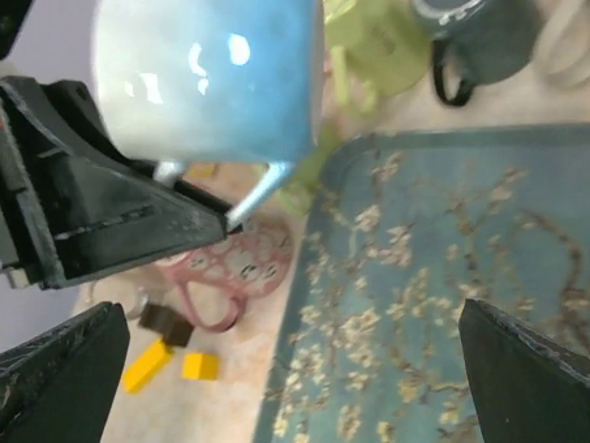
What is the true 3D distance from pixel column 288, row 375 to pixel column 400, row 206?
That's roughly 184 mm.
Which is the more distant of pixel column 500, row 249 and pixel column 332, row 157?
Pixel column 332, row 157 lies farther out.
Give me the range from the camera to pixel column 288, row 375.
Approximately 513 mm.
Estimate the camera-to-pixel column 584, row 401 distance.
It's about 83 mm away.
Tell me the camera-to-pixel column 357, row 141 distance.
Roughly 538 mm from the viewpoint.
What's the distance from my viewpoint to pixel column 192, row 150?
The depth is 250 mm.
